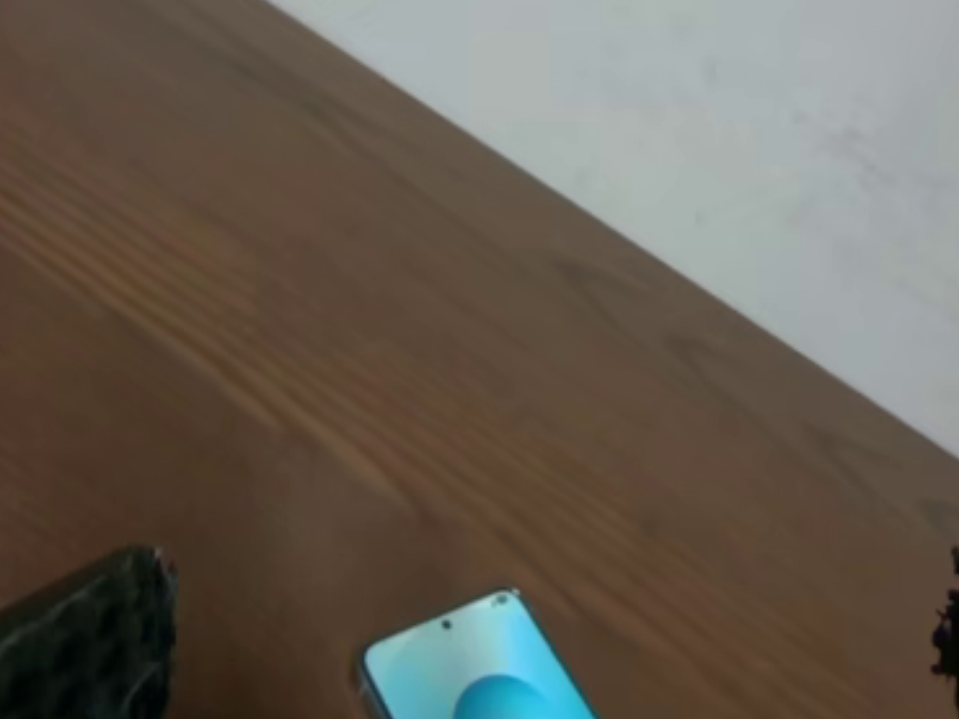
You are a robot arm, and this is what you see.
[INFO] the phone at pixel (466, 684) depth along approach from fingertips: 11.1 centimetres
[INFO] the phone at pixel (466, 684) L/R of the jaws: left
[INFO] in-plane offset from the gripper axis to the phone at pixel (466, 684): left by 2.8 centimetres / down by 15.0 centimetres
